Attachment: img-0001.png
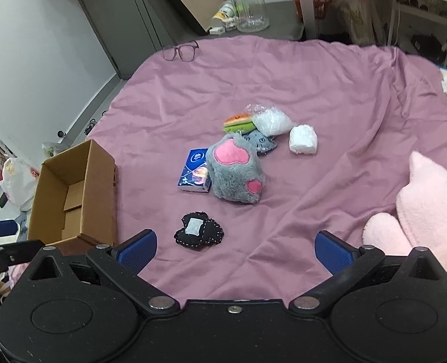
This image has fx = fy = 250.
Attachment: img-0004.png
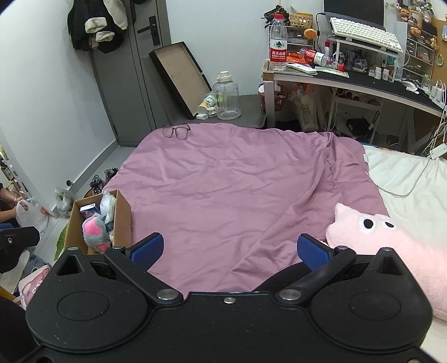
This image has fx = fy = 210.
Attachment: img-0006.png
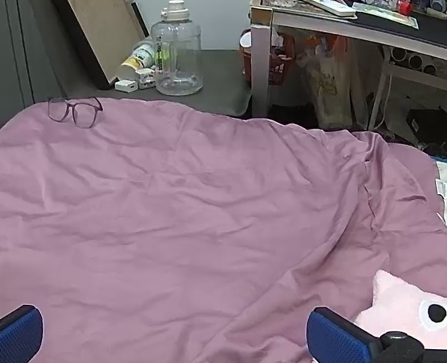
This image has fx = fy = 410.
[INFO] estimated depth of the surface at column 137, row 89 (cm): 102.2
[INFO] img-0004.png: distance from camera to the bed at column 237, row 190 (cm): 56.9
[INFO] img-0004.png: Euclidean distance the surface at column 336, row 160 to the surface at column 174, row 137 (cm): 60.8
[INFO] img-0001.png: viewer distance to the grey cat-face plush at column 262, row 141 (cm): 39.3
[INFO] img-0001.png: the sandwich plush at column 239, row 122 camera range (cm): 41.0
